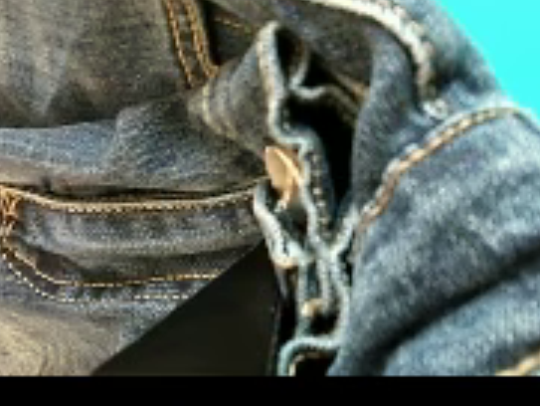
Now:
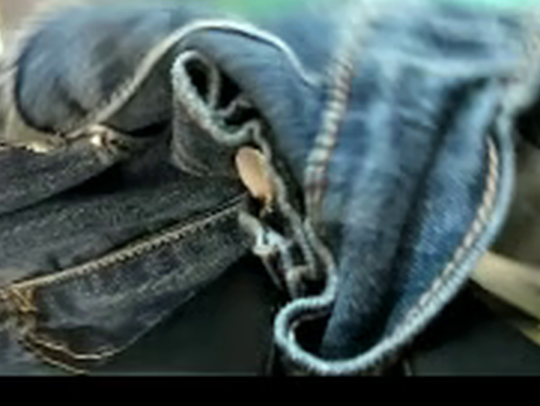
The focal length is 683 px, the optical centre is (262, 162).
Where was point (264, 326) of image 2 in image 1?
on the gripper
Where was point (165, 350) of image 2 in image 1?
on the gripper
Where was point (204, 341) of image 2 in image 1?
on the gripper
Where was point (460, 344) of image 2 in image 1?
on the gripper
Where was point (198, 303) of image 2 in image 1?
on the gripper
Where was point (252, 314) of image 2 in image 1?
on the gripper
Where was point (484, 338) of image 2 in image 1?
on the gripper
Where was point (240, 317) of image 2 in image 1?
on the gripper
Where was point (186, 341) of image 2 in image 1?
on the gripper
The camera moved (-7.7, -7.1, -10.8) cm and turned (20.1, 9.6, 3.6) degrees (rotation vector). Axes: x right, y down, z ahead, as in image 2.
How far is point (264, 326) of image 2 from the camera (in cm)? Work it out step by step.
Match in image 1: it moves with the camera, so can't triangulate
Estimated depth: about 11.3 cm
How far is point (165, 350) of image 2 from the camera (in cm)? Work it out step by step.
Match in image 1: it moves with the camera, so can't triangulate
Estimated depth: about 10.3 cm
